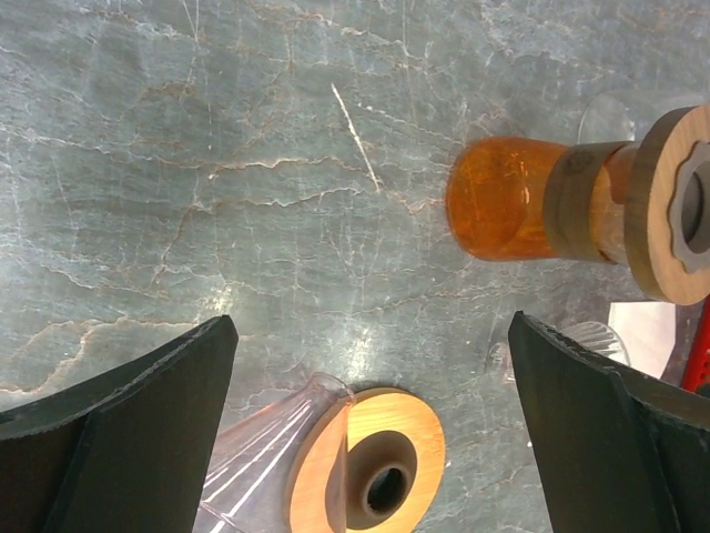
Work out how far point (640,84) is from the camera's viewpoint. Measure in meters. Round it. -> 0.43 meters.
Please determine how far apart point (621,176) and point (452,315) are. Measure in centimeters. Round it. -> 15 centimeters.
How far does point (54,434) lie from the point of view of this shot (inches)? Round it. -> 3 inches.
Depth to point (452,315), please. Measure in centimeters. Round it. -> 35 centimeters.
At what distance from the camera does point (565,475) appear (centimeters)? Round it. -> 10 centimeters.
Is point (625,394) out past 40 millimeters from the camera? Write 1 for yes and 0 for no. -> 1
